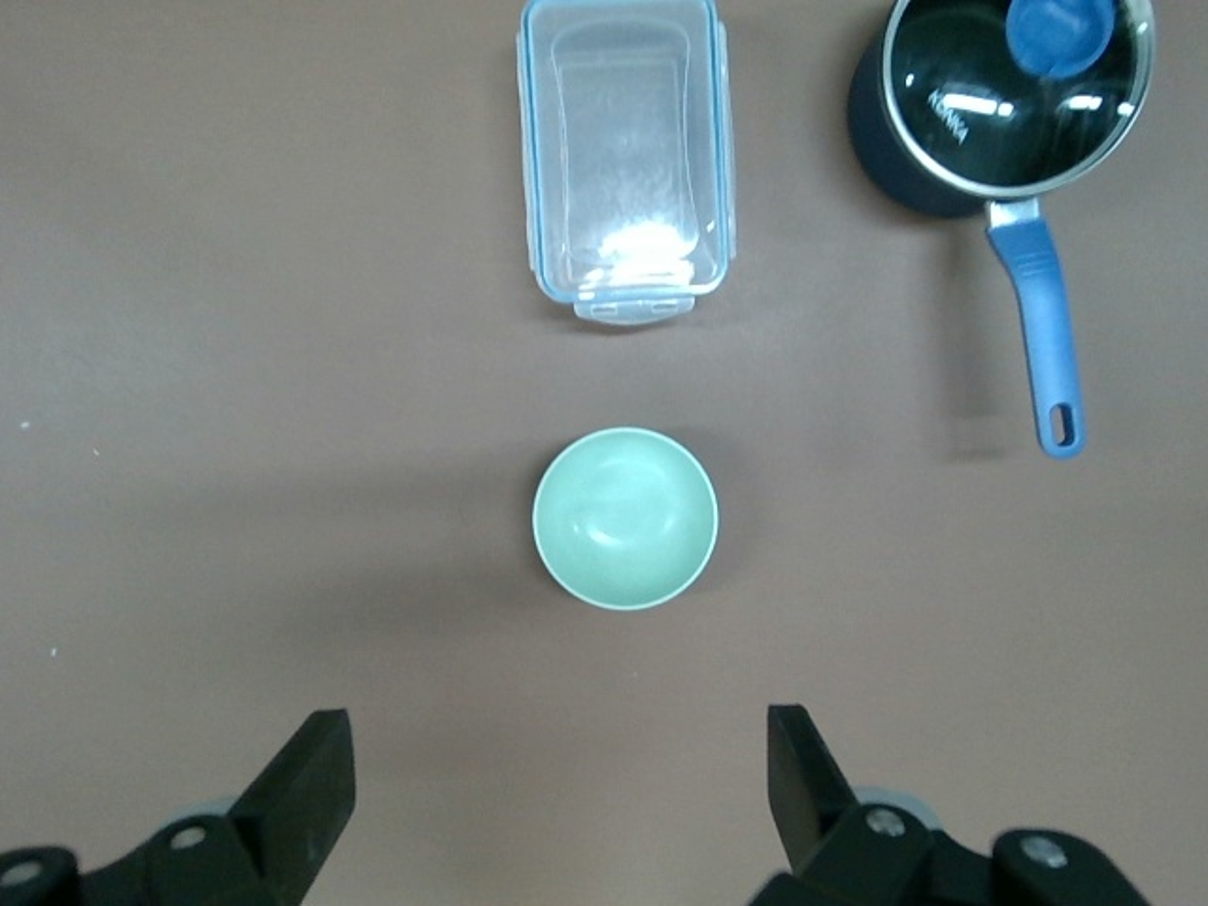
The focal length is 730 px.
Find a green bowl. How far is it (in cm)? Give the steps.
Pixel: (623, 520)
Edges: (533, 519), (718, 519)
Size in the image = 718 − 533 = 185 px
Real size ≈ 13.7 cm
Distance = focal length × real size ÷ size in the image = 730 × 13.7 ÷ 185 = 54.1 cm
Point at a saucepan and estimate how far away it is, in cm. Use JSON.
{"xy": [999, 95], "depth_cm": 48.6}
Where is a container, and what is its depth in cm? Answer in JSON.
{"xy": [623, 159], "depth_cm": 52.3}
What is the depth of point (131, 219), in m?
0.553
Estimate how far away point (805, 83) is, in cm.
54.0
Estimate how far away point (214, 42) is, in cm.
53.9
